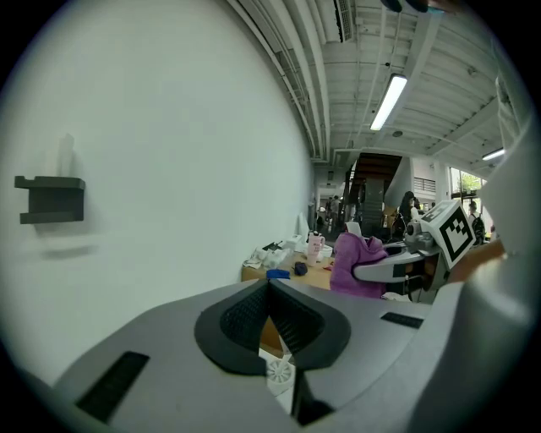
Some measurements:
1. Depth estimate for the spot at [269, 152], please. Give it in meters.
0.971 meters
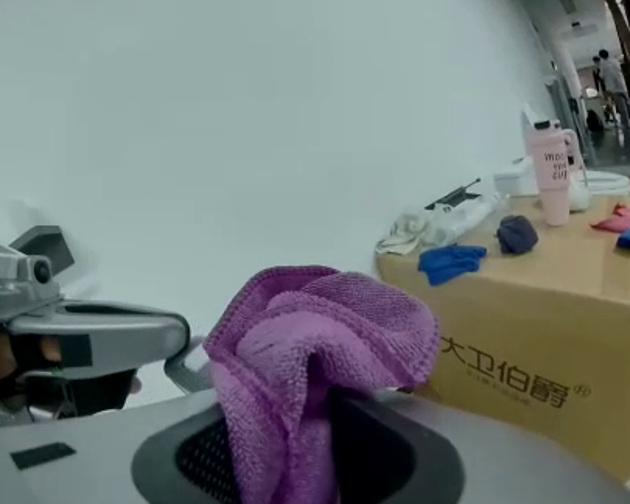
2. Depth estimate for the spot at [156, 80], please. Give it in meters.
0.422 meters
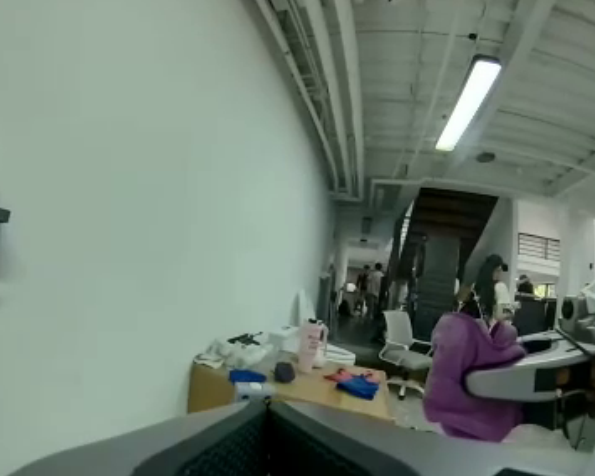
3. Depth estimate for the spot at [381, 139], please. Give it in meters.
2.949 meters
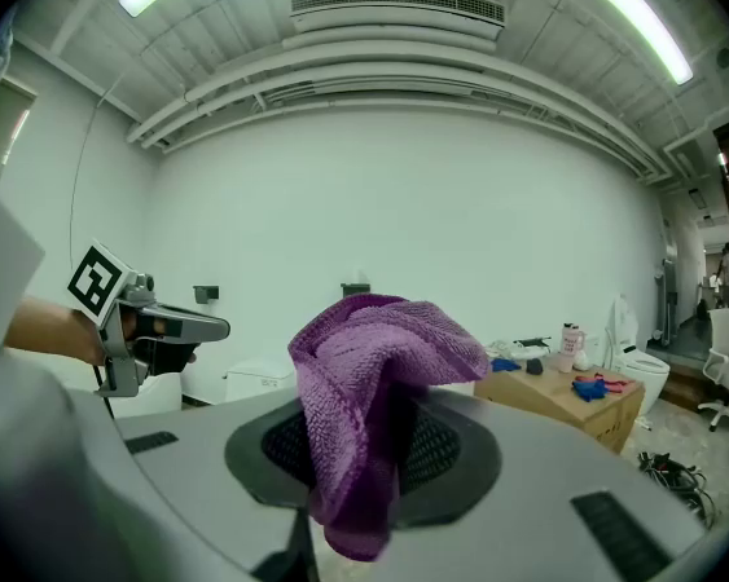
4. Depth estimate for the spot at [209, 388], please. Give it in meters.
1.241 meters
